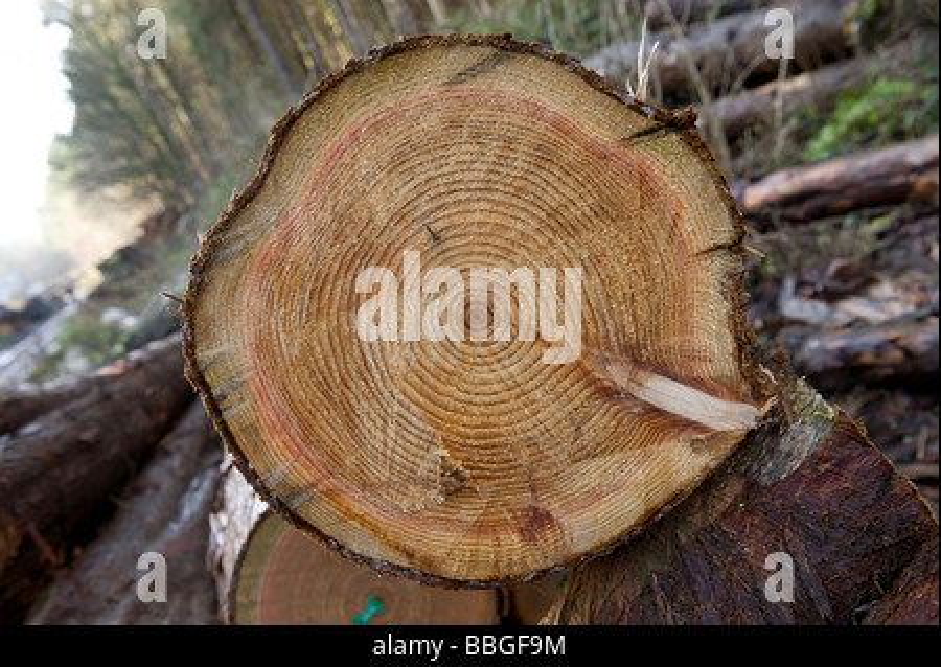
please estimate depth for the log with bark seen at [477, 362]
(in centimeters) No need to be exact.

51 cm

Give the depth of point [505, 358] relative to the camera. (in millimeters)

508 mm

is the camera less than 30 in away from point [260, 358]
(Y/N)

Y

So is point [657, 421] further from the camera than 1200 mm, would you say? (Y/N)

N

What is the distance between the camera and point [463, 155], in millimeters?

493 mm

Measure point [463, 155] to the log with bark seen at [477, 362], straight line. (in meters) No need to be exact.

0.13 m

